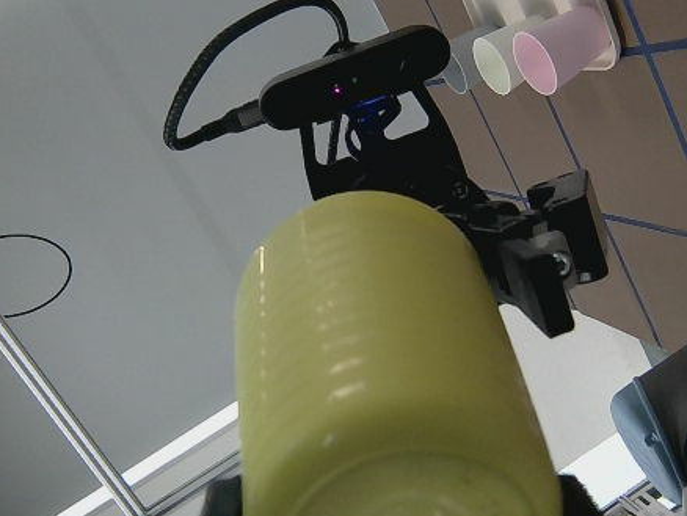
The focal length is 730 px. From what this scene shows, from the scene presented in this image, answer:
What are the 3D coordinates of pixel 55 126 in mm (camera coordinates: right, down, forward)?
(-612, -281, 1547)

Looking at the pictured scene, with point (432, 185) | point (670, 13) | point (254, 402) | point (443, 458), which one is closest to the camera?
point (443, 458)

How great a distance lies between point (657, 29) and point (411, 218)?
67.0 centimetres

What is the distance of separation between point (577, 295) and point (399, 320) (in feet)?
4.08

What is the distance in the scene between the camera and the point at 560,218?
23.5cm

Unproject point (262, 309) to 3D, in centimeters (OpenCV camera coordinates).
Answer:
(-1.7, 1.1, 15.8)

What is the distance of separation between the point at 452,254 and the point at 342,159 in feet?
0.56

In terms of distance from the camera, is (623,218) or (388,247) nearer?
(388,247)

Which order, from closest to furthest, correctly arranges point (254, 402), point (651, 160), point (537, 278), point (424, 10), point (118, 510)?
point (254, 402) → point (537, 278) → point (651, 160) → point (424, 10) → point (118, 510)

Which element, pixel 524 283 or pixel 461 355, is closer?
pixel 461 355

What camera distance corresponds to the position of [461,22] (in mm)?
1110

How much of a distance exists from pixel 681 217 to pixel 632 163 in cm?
8.7

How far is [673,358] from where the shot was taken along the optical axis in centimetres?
71.7

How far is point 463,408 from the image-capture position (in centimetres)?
12.0

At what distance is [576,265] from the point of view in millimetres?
235

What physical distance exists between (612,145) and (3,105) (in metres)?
1.21

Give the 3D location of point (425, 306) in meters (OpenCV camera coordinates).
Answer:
(0.016, 0.009, 0.142)

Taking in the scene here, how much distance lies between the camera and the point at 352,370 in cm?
12.6

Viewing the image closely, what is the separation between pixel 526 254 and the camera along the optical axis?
0.21m

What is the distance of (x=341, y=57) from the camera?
320 millimetres

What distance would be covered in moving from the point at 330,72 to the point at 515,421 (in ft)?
0.73

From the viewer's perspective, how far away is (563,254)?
22.6 centimetres

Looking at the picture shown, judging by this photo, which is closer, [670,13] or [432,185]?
[432,185]
